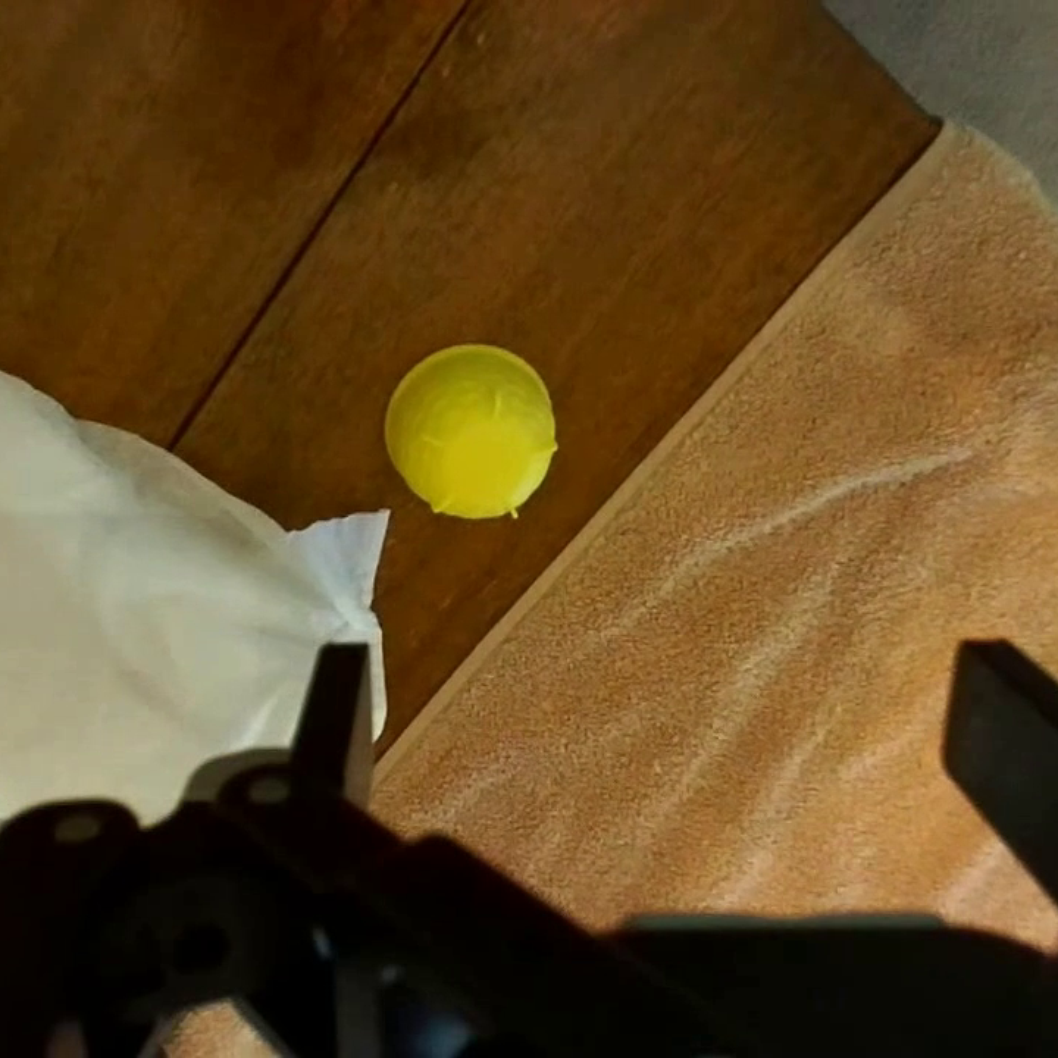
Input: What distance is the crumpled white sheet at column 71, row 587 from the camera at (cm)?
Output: about 36.3 cm
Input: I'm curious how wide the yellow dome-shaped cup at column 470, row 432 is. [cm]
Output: about 5.8 cm
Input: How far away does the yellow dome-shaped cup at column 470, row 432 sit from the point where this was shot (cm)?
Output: about 34.6 cm
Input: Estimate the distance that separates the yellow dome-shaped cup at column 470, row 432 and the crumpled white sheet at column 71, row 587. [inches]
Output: about 5.7 in
